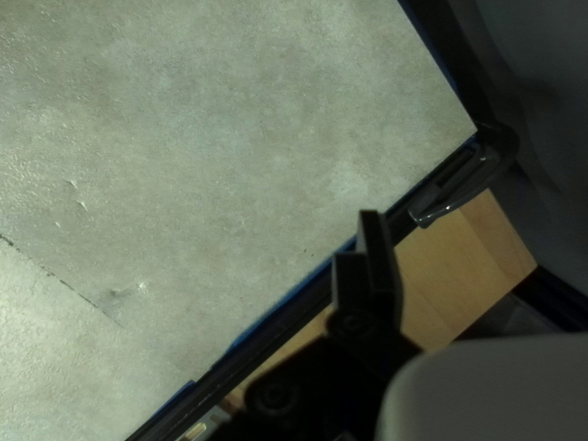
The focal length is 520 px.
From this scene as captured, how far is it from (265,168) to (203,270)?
0.091 metres

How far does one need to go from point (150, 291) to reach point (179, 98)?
14.5 centimetres

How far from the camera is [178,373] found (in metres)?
0.426

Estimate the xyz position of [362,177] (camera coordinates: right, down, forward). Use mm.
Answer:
(53, -33, 407)

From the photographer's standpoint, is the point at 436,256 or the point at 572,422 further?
the point at 436,256

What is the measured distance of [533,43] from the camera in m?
0.405

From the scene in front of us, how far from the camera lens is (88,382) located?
0.408m

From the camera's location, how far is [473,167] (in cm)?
39.9

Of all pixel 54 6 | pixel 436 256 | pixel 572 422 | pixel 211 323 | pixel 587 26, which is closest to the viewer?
pixel 572 422

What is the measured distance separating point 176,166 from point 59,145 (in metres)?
0.075

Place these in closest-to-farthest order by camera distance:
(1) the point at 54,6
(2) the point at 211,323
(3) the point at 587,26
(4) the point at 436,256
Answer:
(1) the point at 54,6, (3) the point at 587,26, (2) the point at 211,323, (4) the point at 436,256

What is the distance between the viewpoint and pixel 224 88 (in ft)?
1.166

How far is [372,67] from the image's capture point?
377 mm

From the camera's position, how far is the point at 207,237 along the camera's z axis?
0.391m

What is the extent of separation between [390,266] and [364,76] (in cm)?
28.4

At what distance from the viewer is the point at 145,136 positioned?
35.3 centimetres

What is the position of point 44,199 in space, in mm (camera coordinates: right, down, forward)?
(-164, -14, 351)

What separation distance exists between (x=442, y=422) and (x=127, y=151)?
321 millimetres

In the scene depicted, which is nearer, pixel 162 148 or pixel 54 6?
pixel 54 6

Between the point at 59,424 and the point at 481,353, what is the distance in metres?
0.420

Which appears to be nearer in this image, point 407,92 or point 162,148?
point 162,148

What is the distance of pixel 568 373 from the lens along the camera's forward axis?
74 mm

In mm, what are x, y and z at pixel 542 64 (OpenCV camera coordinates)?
(197, -124, 413)
